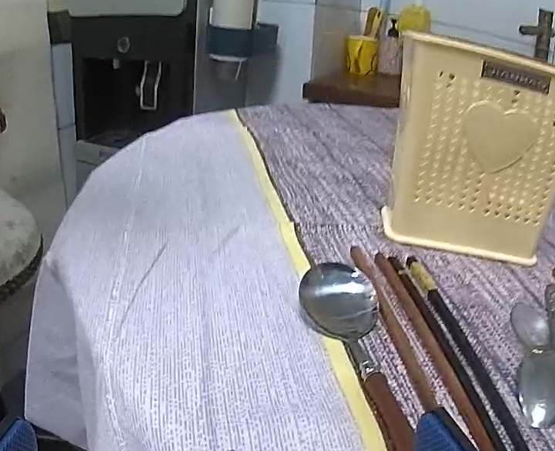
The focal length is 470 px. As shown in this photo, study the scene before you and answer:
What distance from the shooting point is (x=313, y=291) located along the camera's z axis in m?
0.252

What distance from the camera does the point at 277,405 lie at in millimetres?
199

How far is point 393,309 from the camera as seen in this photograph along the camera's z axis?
0.272m

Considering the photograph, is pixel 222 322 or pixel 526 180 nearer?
pixel 222 322

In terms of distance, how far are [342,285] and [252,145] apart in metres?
0.295

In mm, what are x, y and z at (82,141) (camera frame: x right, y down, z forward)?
(-446, -203, 1022)

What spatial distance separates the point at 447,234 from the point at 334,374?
17.3 cm

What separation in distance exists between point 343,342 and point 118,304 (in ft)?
0.414

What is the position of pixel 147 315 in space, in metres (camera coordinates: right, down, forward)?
(-0.070, 0.048, 0.245)

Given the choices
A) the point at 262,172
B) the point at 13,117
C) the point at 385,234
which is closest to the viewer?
the point at 385,234

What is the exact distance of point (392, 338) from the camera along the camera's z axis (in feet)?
0.811

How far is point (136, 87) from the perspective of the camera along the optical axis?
0.949 metres

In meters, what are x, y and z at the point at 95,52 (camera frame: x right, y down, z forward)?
(-0.380, -0.383, 0.918)

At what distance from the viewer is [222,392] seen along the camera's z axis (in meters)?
0.203

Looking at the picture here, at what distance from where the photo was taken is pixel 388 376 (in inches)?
8.74

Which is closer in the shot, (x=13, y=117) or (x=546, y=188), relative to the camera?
(x=546, y=188)

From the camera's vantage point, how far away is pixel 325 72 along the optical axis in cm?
113.4

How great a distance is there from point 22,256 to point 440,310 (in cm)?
46.0

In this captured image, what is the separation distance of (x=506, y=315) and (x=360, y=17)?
4.004 ft

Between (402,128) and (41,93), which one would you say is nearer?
(402,128)

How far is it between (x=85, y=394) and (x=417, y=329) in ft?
0.609

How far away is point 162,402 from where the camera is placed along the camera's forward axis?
0.191 metres

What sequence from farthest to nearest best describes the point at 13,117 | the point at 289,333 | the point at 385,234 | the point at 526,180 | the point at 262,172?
the point at 13,117, the point at 262,172, the point at 385,234, the point at 526,180, the point at 289,333
